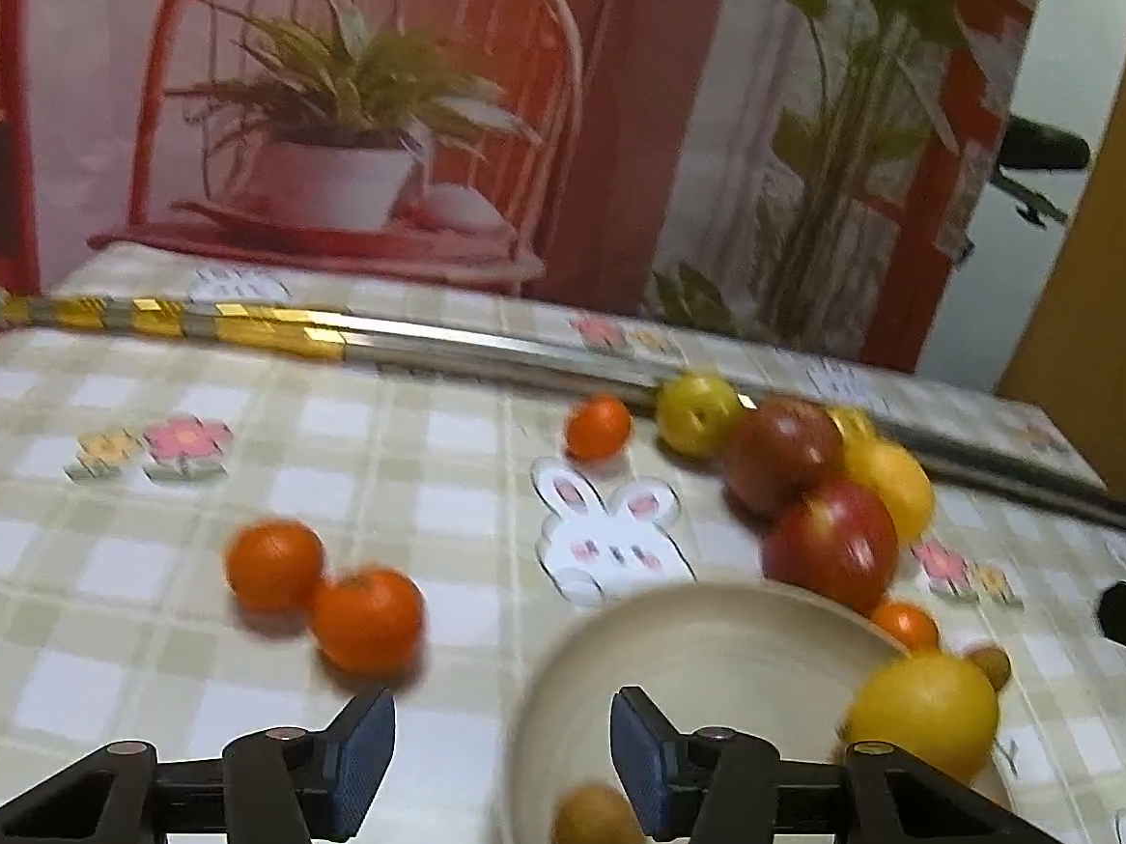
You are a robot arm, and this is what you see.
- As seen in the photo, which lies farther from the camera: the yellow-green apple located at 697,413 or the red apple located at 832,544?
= yellow-green apple
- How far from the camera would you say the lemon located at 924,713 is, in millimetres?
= 209
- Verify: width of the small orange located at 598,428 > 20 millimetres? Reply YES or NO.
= YES
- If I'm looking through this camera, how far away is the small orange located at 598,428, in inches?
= 14.0
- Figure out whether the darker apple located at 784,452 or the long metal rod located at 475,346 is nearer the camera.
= darker apple
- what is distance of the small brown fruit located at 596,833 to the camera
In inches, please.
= 7.4
